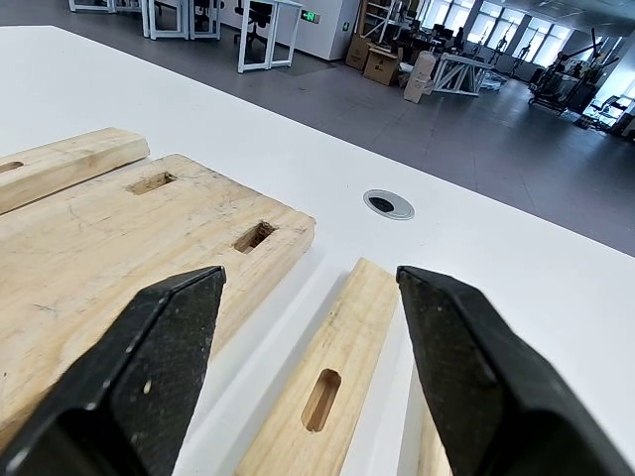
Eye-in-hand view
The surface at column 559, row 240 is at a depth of 368 mm.
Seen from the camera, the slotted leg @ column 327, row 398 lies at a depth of 142 mm.
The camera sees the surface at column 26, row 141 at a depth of 267 mm.
